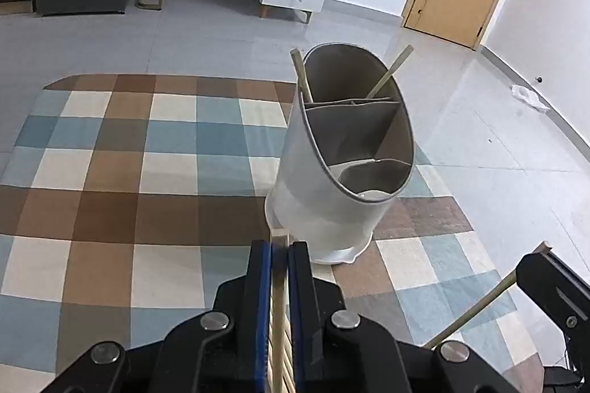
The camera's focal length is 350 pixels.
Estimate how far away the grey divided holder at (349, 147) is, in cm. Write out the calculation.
True span ≈ 19.6 cm
Edge pixels: (317, 262), (375, 55)
Apparent span = √((375 − 317)² + (262 − 55)²) = 215 px
Depth = focal length × true span / apparent span = 350 × 19.6 / 215 = 31.9 cm
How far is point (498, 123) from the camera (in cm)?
158.9
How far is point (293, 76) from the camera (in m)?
1.365
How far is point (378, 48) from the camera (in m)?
1.876
